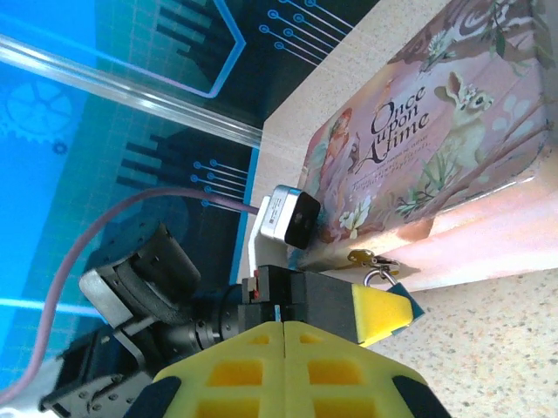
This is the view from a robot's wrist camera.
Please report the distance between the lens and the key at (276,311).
22.1 centimeters, roughly.
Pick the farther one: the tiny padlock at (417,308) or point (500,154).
I think the tiny padlock at (417,308).
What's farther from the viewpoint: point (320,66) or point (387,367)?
Point (320,66), I'd say.
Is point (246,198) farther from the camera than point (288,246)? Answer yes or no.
Yes
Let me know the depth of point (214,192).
87.9 centimeters from the camera.
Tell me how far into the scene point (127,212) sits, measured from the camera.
77.6 centimeters.
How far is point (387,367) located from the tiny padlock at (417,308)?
Straight line: 16.4 centimeters.
